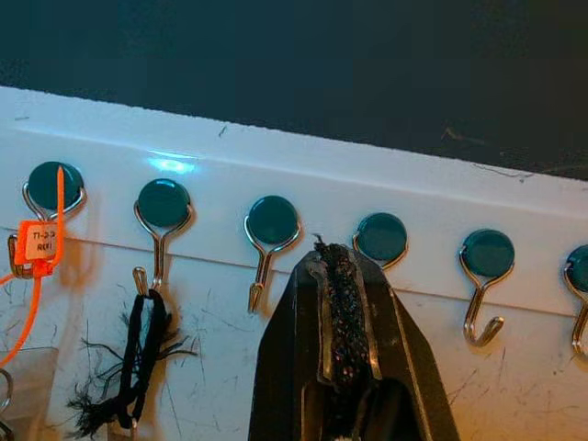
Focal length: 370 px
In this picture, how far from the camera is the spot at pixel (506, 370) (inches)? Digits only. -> 5.7
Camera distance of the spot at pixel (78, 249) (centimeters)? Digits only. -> 13.8
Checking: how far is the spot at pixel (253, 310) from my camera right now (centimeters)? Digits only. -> 13.9
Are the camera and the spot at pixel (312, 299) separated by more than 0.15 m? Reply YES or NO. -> NO.
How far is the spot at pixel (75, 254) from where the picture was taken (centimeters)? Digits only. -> 13.8
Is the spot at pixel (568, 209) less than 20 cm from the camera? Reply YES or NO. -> YES.
